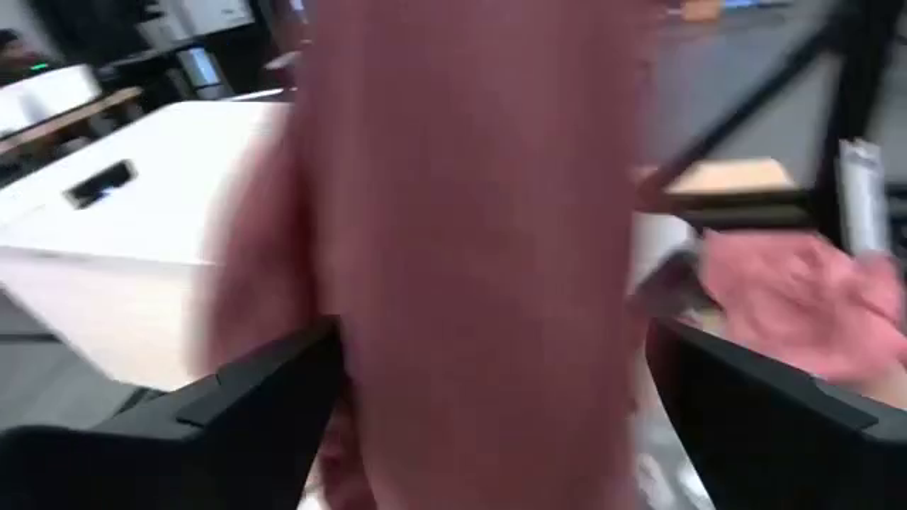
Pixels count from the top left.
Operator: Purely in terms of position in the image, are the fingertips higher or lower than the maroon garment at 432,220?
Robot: The fingertips are lower in the image.
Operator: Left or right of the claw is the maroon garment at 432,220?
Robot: Left, judging by the image.
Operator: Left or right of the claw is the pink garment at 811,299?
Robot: Right, judging by the image.
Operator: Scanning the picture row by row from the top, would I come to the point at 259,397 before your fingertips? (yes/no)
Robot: No.
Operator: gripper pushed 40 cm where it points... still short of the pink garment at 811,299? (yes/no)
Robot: No
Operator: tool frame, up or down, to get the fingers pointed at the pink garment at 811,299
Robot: It's down.
